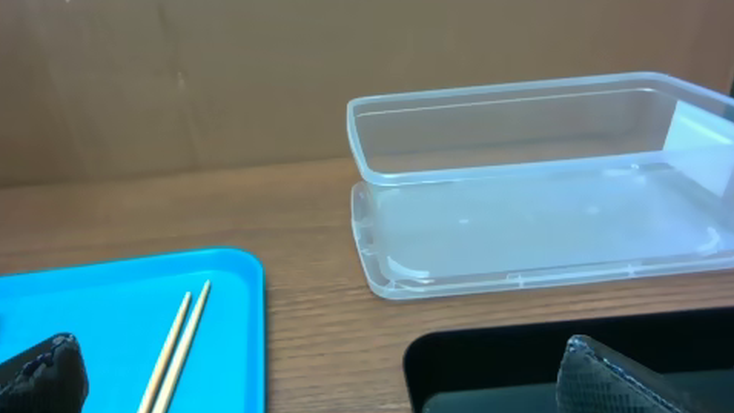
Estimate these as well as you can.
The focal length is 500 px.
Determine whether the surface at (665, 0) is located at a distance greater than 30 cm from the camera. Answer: Yes.
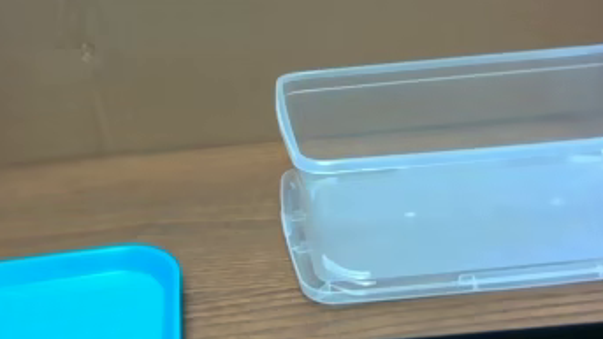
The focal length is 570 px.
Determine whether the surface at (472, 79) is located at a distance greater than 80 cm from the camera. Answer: No.
